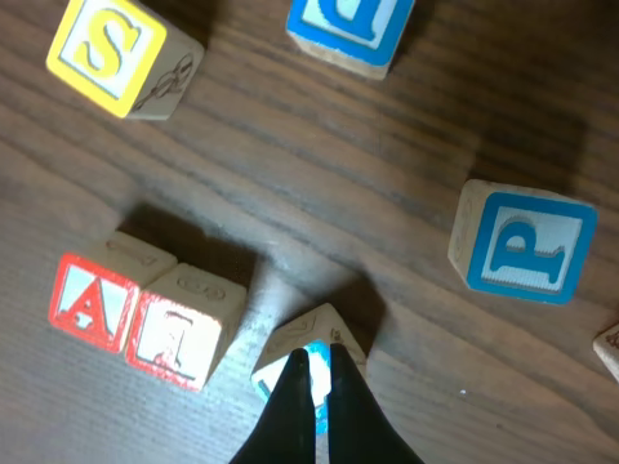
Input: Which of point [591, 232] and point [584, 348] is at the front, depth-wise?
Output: Point [591, 232].
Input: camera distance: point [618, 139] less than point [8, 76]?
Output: Yes.
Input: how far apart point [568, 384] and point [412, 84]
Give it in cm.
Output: 12.4 cm.
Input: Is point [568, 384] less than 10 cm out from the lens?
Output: No.
